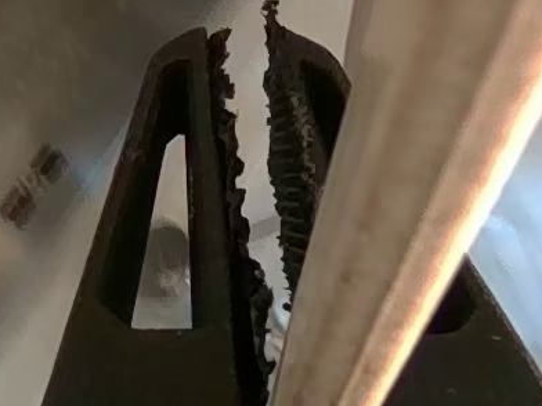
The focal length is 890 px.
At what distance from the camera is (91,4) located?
1.793 ft

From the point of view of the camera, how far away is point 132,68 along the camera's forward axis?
21.15 inches

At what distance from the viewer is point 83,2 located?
546 mm

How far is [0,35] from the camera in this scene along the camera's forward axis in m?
0.534

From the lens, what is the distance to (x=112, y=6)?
54.8cm

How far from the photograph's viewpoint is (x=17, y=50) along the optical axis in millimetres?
532

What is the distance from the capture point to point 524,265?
2.017 ft

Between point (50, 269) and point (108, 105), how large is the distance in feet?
0.344

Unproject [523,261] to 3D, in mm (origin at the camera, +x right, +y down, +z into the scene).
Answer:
(162, 37, 617)

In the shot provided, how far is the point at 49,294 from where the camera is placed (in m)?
0.492

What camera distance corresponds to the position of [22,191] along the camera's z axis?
507 mm

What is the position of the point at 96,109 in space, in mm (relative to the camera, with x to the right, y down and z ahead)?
(-107, -56, 526)

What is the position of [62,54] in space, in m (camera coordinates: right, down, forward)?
(-0.130, -0.092, 0.535)
